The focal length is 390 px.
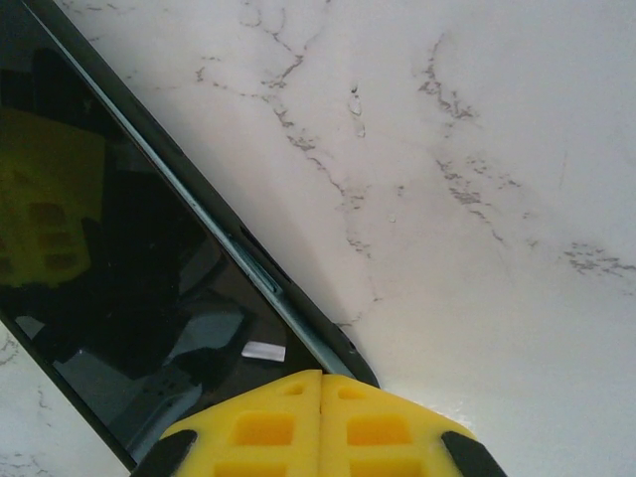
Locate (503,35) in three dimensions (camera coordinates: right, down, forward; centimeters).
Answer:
(3.7, -4.1, 7.7)

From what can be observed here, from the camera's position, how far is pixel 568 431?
0.300 feet

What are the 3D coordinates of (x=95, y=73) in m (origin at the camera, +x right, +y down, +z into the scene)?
(-0.051, -0.039, 0.089)

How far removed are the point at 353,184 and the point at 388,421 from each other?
4.9cm

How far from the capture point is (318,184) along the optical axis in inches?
3.51

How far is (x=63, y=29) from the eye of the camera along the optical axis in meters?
0.089

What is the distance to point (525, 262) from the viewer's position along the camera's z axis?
8.5 centimetres

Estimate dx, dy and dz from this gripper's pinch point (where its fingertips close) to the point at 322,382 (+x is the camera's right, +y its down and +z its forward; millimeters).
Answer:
(0, -6, -10)

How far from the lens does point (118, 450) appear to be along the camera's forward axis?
0.114 meters

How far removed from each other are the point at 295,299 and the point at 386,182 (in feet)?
0.114

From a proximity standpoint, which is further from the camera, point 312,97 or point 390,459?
point 312,97

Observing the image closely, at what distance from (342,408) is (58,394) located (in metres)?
0.094

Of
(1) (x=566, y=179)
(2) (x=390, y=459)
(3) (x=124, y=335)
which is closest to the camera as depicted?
(2) (x=390, y=459)

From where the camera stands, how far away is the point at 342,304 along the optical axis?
9.4 centimetres

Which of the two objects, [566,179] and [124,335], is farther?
[124,335]

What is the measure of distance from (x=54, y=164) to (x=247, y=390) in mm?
75

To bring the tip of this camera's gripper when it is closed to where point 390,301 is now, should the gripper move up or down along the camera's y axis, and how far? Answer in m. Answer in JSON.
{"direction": "up", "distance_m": 0.022}

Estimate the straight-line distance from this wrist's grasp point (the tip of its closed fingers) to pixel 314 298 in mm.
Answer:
22

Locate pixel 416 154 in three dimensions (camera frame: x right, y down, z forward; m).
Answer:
(0.021, -0.019, 0.084)

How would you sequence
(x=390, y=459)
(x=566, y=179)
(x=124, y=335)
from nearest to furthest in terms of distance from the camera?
(x=390, y=459)
(x=566, y=179)
(x=124, y=335)

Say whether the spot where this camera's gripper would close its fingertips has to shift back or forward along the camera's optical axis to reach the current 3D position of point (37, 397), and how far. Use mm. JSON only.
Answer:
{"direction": "forward", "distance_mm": 24}

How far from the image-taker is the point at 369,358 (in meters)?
0.096

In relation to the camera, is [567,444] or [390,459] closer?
[390,459]

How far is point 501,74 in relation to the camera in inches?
3.08

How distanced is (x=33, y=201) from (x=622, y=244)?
13.9 centimetres

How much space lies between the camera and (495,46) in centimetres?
7.7

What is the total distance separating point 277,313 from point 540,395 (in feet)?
0.212
